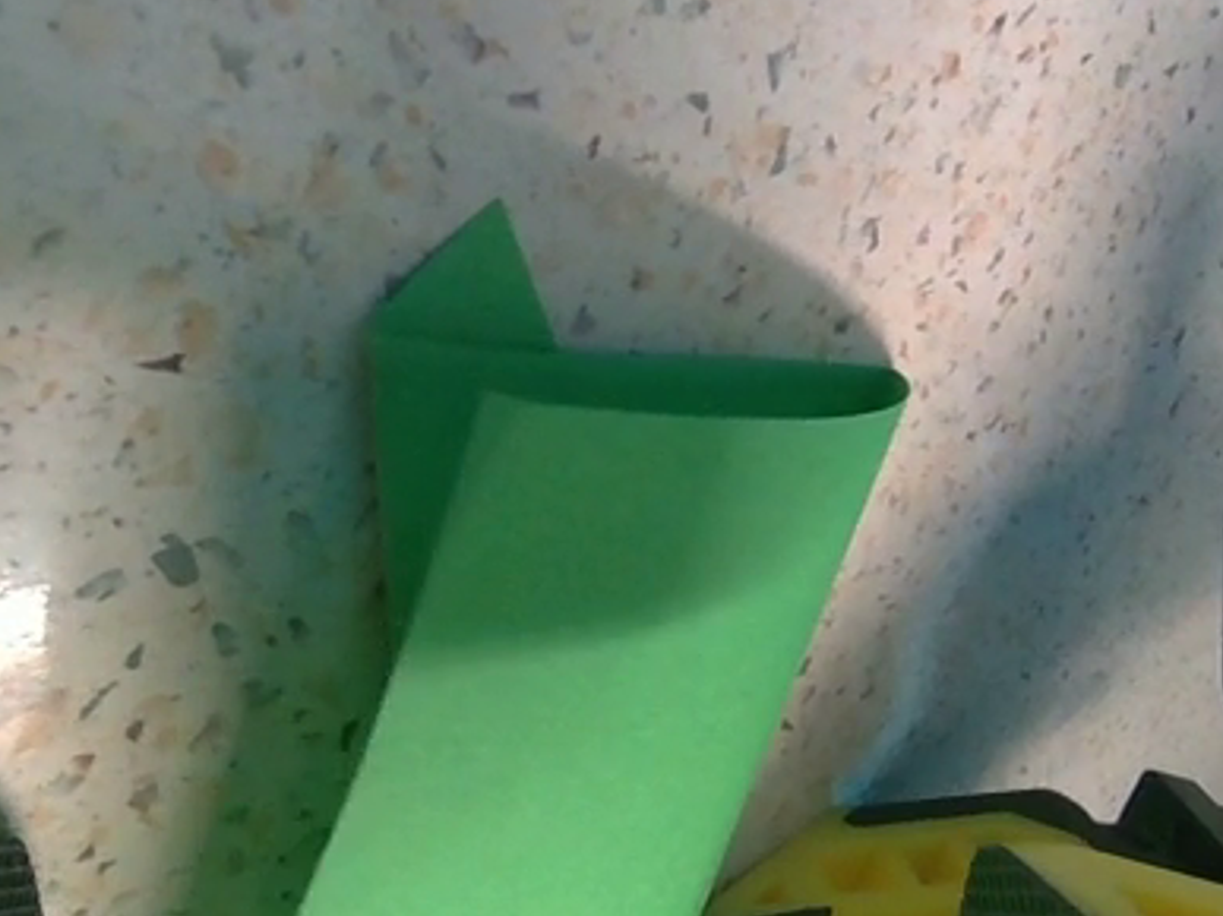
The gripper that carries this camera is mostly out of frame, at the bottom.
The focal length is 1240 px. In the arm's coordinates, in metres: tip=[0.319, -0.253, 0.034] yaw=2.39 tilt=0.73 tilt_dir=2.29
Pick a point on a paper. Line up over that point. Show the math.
Paper: at (573, 734)
Spot straight below the gripper: (372, 784)
Gap right in the image ≈ 0.020 m
Gap up in the image ≈ -0.004 m
Image right, in the arm's axes = (cos(yaw), sin(yaw)) = (cos(2.39), sin(2.39)) = (-0.731, 0.683)
Image up, in the arm's axes = (-sin(yaw), cos(yaw)) = (-0.683, -0.731)
Move = gap right × image right + gap up × image up = 0.020 × (-0.731, 0.683) + (-0.004) × (-0.683, -0.731) = (-0.012, 0.017) m
New position = tip + move = (0.319, -0.253) + (-0.012, 0.017) = (0.307, -0.236) m
Length of the move = √((-0.012)² + 0.017²) = 0.021 m
Already lined up (within 0.02 m)? 0.021 ≥ 0.02, so no
